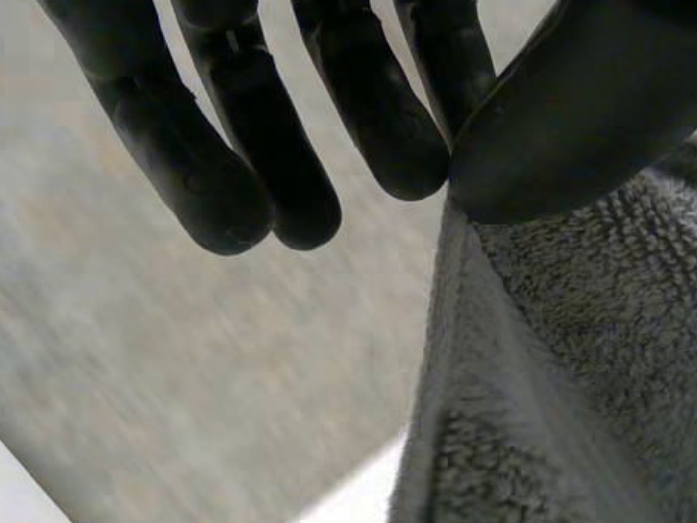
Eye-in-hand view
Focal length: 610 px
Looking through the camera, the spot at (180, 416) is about 0.67 m away.
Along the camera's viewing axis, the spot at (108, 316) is 0.67 m out.
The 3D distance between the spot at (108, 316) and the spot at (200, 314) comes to 0.10 m.
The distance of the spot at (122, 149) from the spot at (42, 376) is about 0.25 m.
